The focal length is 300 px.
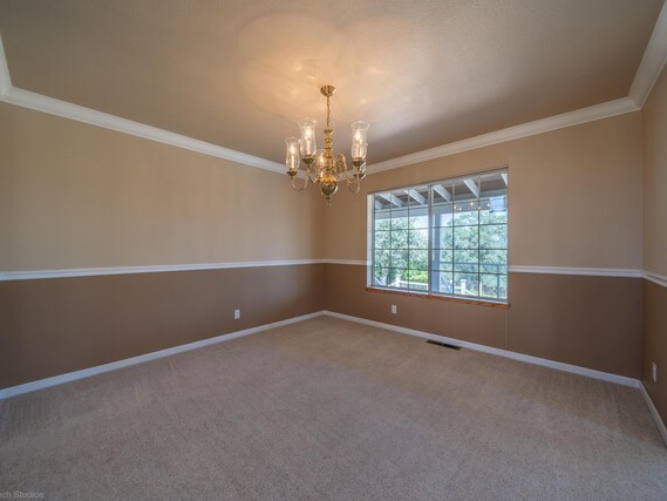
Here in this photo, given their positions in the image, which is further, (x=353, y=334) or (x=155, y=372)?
(x=353, y=334)

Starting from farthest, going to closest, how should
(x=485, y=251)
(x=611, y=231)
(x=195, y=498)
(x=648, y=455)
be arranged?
(x=485, y=251) > (x=611, y=231) > (x=648, y=455) > (x=195, y=498)

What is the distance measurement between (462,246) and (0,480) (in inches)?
176

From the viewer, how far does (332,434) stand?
207cm

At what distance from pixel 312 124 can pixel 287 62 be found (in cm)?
47

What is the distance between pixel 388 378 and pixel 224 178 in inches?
127

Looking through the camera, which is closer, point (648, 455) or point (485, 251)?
point (648, 455)

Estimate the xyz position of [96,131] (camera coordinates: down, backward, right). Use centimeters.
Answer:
(-120, -297, -241)

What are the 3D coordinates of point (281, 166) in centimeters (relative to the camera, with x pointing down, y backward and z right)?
(-134, -473, -83)

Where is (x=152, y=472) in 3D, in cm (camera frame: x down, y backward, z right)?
(129, -170, -105)

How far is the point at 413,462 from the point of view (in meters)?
1.81

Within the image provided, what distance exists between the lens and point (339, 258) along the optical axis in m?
5.30

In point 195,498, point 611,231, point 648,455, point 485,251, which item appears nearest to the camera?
point 195,498

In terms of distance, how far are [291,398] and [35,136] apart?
3259 millimetres

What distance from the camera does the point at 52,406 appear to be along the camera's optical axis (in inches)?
92.2

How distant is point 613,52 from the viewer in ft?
6.97

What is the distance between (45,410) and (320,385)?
86.8 inches

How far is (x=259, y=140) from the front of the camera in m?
3.71

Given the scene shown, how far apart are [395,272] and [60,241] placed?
4.10m

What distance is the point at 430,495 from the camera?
61.8 inches

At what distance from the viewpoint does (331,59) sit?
2.16 metres

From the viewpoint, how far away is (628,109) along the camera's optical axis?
9.23 ft

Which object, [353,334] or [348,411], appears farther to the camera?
[353,334]
